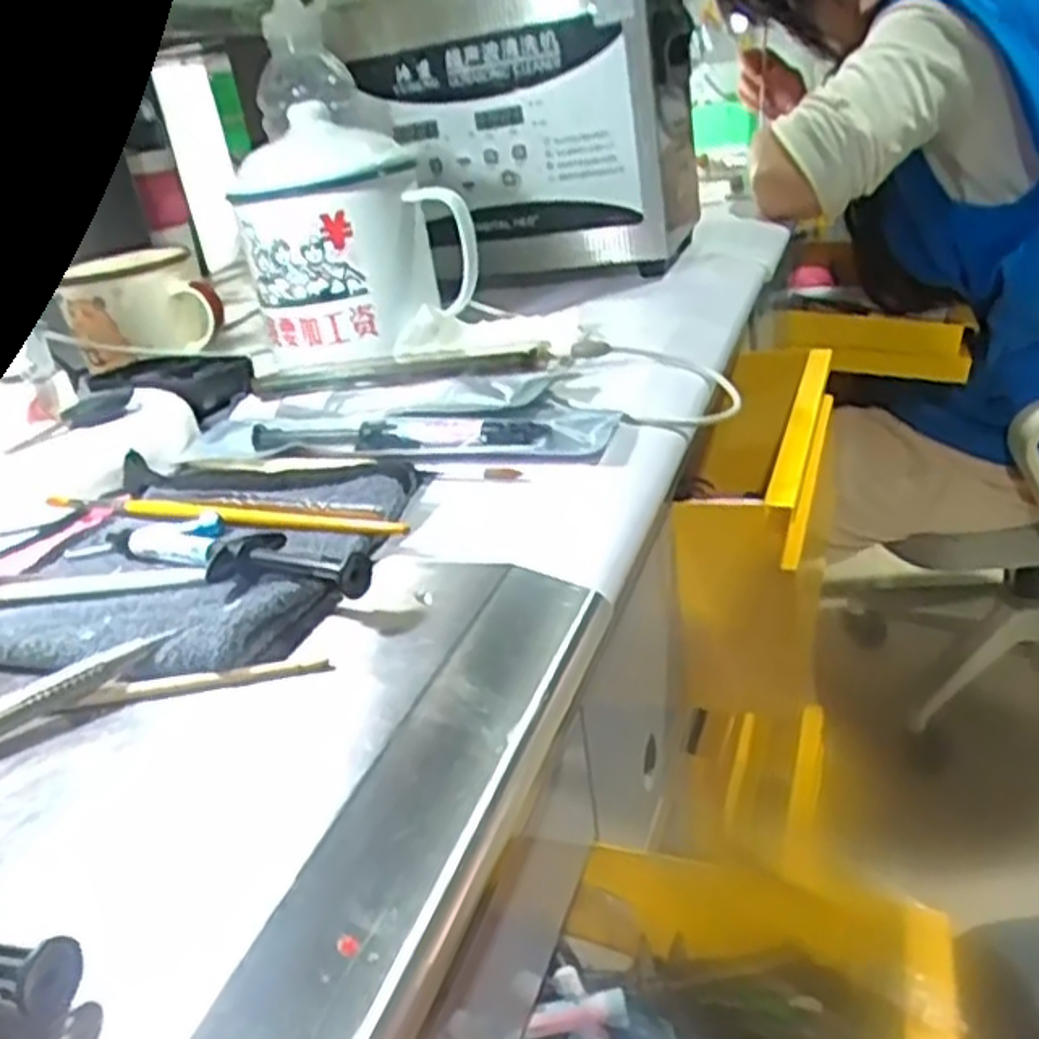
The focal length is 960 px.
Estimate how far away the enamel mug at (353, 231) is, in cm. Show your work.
Opposite edges: (318, 100), (318, 362)
Physical size across the view ≈ 16.7 cm
Size in pixels = 362 - 100 = 262 px
Distance = focal length * physical size / size in pixels = 960 * 16.7 / 262 = 61.2 cm
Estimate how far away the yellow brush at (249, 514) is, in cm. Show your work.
Opposite edges: (46, 498), (408, 531)
Physical size across the view ≈ 14.5 cm
Size in pixels = sqrt((408 - 46)^2 + (531 - 498)^2) = 364 px
Distance = focal length * physical size / size in pixels = 960 * 14.5 / 364 = 38.2 cm
